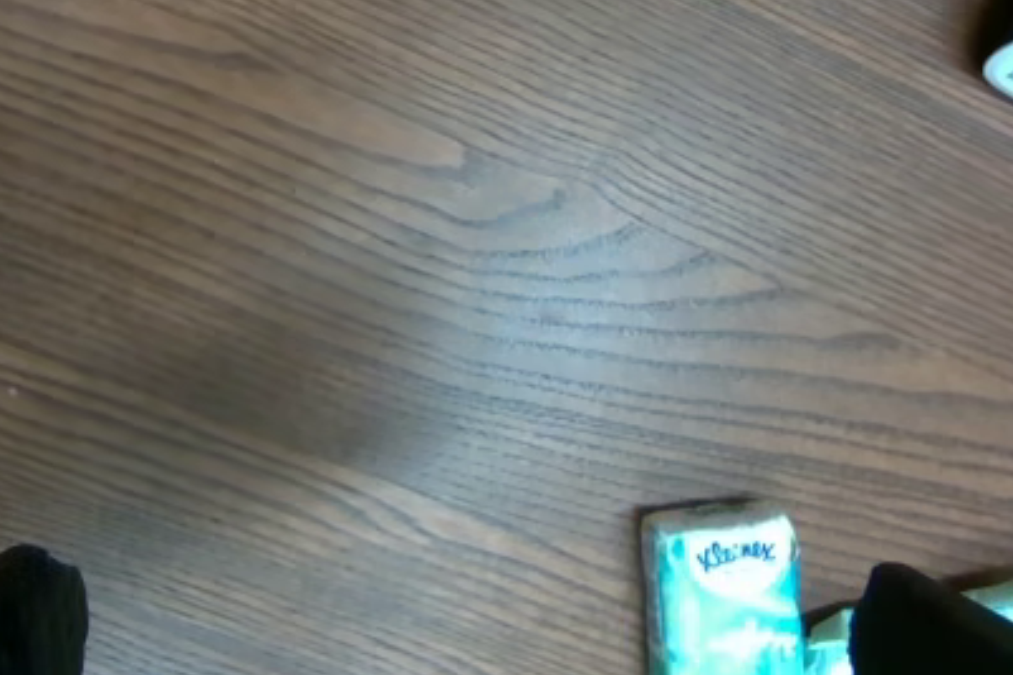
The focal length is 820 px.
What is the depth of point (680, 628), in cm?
28.4
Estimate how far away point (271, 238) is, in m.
0.28
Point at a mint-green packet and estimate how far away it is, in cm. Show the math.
Pixel: (718, 547)
Edge pixels: (646, 623), (800, 614)
Size in the image = √((800 - 646)² + (623 - 614)²) = 154 px
Actual size ≈ 5.3 cm
Depth = focal length × actual size / size in the image = 820 × 5.3 / 154 = 28.2 cm
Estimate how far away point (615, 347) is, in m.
0.30
